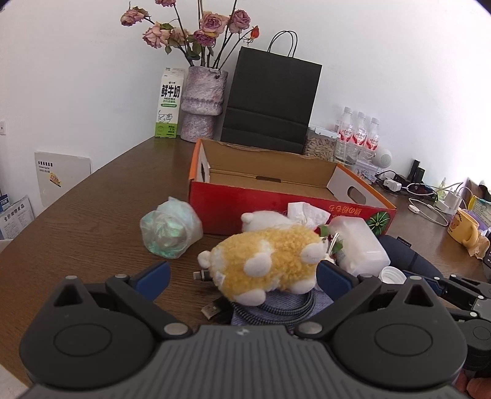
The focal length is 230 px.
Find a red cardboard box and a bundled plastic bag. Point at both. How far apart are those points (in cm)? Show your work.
Red cardboard box: at (232, 179), depth ~ 47.3 cm
Bundled plastic bag: at (172, 227), depth ~ 21.8 cm
Difference in the image plane ~ 8.9 cm
Depth difference = 47.3 - 21.8 = 25.5 cm
Distance = sqrt(difference in the image plane**2 + depth difference**2) = sqrt(8.9**2 + 25.5**2) = 27.0 cm
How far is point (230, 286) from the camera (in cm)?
16.5
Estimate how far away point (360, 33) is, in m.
0.58
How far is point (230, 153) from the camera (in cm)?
47.2
